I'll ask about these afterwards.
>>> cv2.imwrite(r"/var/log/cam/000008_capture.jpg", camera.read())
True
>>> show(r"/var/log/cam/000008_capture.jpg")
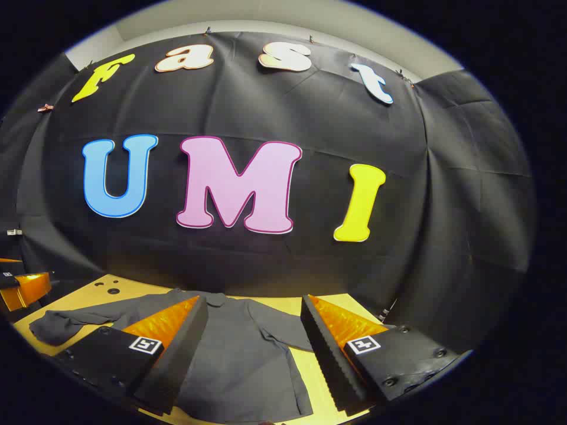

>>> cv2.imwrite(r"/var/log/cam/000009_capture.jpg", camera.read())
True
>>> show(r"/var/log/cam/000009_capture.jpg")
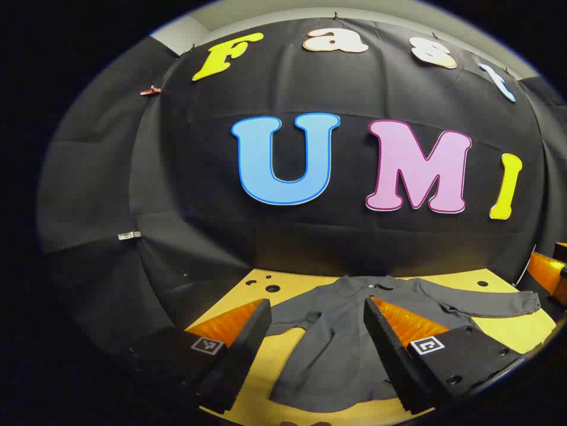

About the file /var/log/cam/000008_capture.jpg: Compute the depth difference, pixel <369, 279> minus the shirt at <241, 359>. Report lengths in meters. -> 0.443
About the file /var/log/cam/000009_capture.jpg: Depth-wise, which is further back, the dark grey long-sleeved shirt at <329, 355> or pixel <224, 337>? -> dark grey long-sleeved shirt at <329, 355>
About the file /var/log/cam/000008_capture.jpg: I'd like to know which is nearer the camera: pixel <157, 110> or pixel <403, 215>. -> pixel <157, 110>
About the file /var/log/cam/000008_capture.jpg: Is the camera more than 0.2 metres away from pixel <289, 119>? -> yes
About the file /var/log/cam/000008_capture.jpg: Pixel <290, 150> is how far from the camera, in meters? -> 0.556
